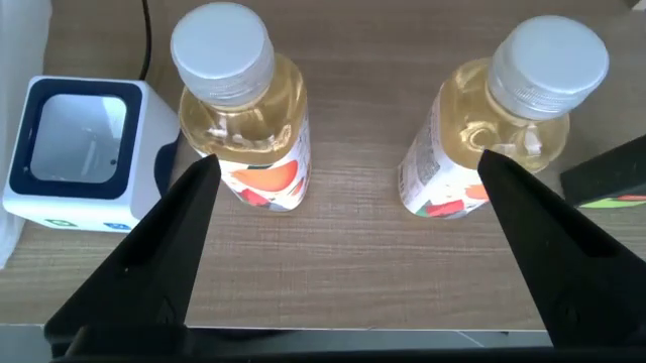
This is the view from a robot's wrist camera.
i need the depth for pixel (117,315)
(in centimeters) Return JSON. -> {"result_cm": 6.7}
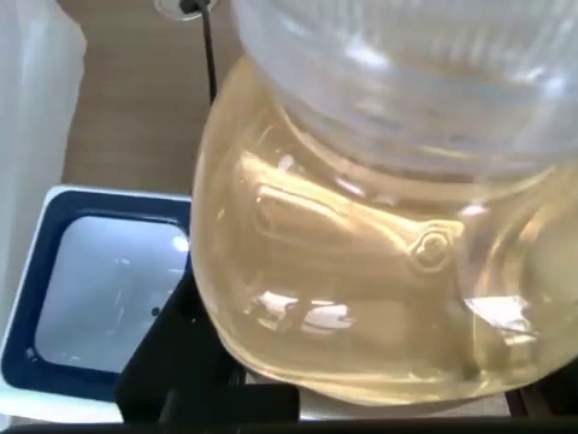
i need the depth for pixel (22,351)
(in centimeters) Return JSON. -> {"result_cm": 19.2}
